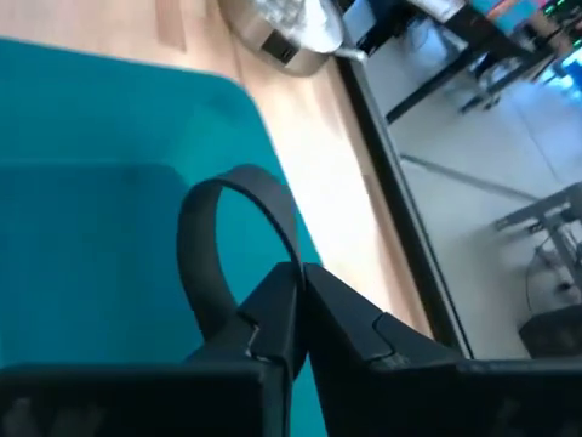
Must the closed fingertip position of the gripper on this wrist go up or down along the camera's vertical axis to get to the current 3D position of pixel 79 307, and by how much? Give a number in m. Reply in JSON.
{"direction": "down", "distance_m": 0.022}

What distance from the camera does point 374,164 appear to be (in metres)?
0.384

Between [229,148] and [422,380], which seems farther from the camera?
[229,148]

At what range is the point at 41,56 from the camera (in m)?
0.138

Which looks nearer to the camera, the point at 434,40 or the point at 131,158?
the point at 131,158

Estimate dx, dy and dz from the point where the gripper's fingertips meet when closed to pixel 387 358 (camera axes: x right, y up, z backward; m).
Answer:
(0.010, -0.004, 0.048)

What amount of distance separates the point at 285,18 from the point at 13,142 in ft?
0.826

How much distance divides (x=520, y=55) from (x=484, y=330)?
134.2cm

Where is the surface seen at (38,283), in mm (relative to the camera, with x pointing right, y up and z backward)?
(-109, -28, -163)

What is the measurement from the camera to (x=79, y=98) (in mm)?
161

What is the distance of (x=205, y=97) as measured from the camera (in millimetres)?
196

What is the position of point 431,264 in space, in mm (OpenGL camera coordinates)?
(116, -38, -335)

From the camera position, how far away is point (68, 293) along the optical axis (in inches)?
6.64

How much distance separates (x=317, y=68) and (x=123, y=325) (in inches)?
11.87

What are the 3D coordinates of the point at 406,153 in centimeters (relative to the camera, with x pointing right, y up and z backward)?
(71.7, 40.4, -249.2)

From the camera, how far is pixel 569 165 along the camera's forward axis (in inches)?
160.01

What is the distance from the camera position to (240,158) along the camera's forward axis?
20.7 cm

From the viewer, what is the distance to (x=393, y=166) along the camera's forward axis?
0.374 metres

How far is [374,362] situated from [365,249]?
26.1 centimetres

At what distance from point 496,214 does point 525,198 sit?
831 millimetres

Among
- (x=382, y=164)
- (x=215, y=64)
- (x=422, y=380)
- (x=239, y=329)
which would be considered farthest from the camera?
(x=382, y=164)

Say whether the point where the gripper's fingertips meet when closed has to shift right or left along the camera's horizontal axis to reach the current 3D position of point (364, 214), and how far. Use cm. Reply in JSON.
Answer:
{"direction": "right", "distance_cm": 5.7}

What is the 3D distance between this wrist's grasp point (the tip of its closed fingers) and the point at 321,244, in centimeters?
18.0

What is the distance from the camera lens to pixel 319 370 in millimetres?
90

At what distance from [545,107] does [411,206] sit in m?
5.019

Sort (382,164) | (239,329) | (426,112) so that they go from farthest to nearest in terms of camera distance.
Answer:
(426,112) → (382,164) → (239,329)
